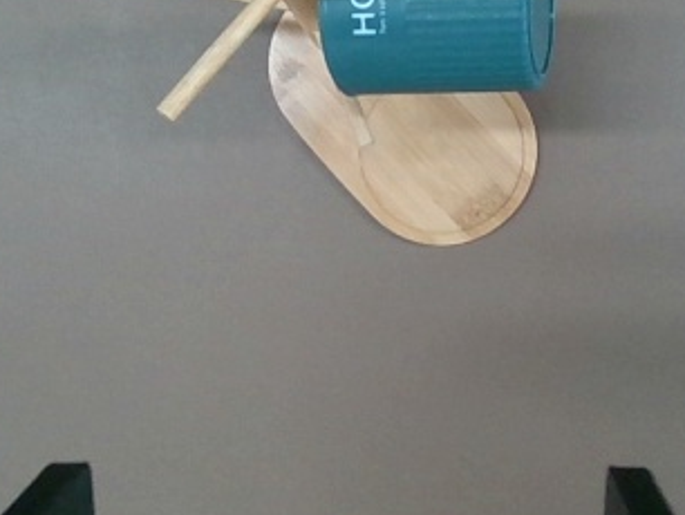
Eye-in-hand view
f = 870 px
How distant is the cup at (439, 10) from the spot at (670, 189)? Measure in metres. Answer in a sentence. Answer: The distance separating the spot at (670, 189) and the cup at (439, 10) is roughly 0.325 metres.
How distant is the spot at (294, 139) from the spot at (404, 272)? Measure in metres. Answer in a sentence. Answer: The distance separating the spot at (404, 272) and the spot at (294, 139) is roughly 0.126 metres.
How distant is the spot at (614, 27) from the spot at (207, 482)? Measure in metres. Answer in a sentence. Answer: The distance separating the spot at (207, 482) and the spot at (614, 27) is roughly 0.453 metres.
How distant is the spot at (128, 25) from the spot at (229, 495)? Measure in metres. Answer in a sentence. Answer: The distance separating the spot at (229, 495) and the spot at (128, 25) is roughly 0.355 metres.
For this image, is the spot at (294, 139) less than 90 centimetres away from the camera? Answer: yes
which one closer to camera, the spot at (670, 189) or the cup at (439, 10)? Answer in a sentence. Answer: Between the cup at (439, 10) and the spot at (670, 189), the nearer to the camera turns out to be the cup at (439, 10).
